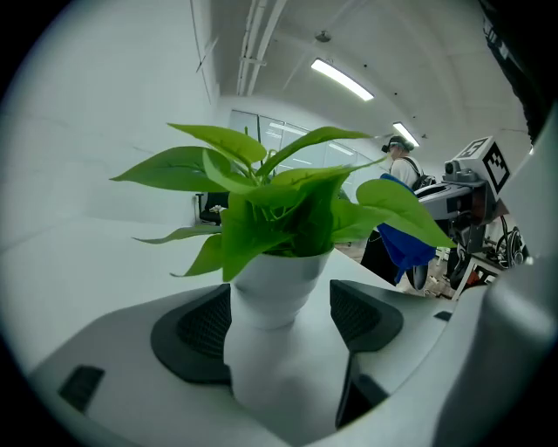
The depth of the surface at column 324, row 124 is 2.45m.
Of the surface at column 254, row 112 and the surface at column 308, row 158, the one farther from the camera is the surface at column 308, row 158.
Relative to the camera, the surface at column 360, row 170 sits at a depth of 3.08m.
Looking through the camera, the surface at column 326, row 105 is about 2.30m away.
